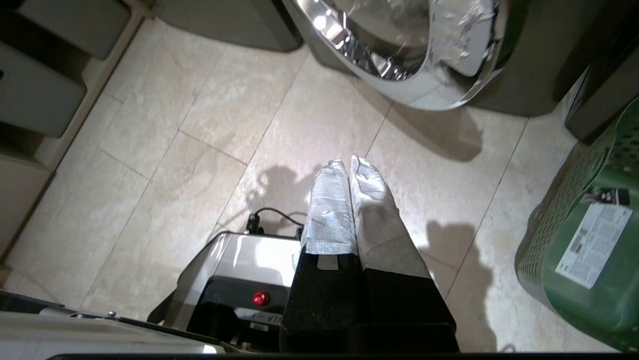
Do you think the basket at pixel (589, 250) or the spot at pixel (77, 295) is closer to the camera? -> the basket at pixel (589, 250)
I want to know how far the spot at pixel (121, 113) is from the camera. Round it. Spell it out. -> one hundred thirty-one centimetres
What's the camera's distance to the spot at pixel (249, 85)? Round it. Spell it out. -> one hundred thirteen centimetres
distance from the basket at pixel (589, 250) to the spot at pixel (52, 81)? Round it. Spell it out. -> one hundred seventy-nine centimetres
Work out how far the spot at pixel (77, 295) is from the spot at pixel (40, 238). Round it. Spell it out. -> thirty-five centimetres
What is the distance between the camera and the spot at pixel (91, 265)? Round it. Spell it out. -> one hundred eighteen centimetres
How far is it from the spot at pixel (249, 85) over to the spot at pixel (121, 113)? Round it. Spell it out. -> sixty-one centimetres
